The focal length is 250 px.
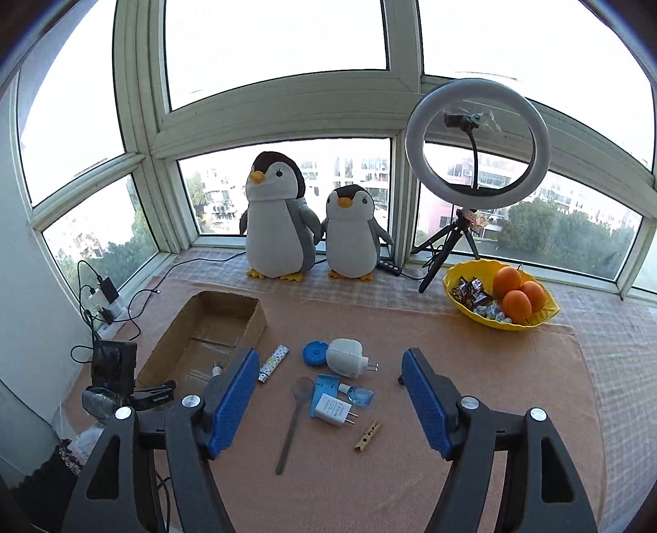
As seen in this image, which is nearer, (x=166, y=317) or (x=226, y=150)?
(x=166, y=317)

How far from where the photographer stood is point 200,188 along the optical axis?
682mm

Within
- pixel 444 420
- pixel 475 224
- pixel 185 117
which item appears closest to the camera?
pixel 444 420

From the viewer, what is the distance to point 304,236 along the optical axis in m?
0.575

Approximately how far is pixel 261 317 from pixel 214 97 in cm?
53.7

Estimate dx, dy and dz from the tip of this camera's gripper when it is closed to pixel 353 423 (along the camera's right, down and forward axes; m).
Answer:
(0.034, 0.170, 0.207)

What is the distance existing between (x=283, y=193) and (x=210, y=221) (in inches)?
15.42

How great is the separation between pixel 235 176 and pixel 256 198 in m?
0.200

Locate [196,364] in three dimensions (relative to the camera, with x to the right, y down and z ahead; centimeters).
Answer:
(-25.7, 15.3, 42.4)

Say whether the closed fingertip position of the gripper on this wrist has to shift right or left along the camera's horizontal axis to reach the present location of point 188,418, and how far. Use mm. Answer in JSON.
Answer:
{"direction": "left", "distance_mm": 45}

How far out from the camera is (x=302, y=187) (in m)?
0.536

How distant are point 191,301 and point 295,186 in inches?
13.20

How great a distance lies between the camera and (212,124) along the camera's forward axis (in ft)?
1.560

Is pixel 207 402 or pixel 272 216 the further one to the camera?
pixel 272 216

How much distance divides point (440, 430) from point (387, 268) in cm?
56.1

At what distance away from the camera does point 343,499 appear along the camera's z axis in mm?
247

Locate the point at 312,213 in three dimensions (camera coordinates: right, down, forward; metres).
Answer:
(-0.040, -0.163, 0.559)

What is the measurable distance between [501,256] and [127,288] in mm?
1098

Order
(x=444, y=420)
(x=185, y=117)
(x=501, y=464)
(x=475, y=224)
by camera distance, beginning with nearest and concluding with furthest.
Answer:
(x=444, y=420), (x=501, y=464), (x=475, y=224), (x=185, y=117)

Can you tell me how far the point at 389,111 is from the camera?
0.396 metres

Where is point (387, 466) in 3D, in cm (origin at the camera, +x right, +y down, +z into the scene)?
(8.0, 25.2, 28.0)

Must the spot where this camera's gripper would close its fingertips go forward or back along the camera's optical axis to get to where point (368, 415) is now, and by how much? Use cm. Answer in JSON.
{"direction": "forward", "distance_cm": 21.7}

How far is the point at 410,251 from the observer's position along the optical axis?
0.616m

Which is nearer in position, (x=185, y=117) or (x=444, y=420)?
(x=444, y=420)

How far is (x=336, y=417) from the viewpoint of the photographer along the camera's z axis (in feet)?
1.062

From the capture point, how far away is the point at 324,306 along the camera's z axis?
53.5cm

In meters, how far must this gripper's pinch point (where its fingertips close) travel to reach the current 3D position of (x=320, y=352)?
0.311
